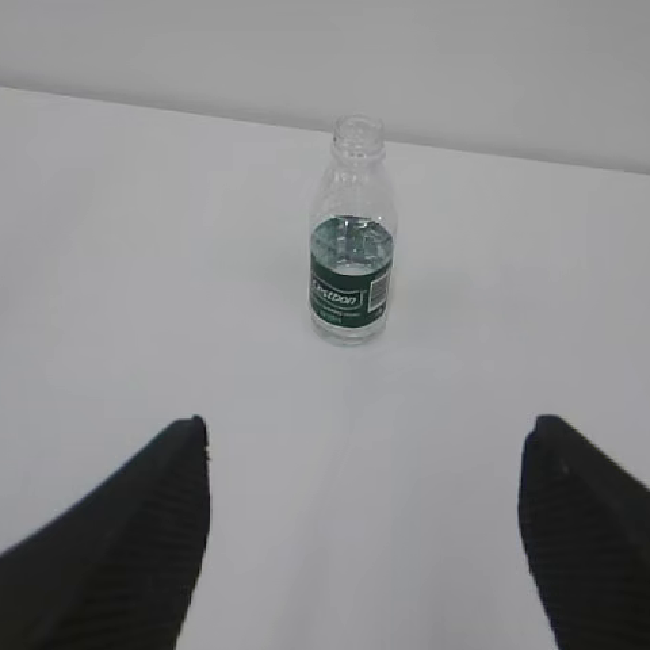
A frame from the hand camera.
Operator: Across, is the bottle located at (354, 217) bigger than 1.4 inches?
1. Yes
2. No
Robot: 1
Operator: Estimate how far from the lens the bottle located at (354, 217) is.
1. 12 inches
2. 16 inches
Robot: 2
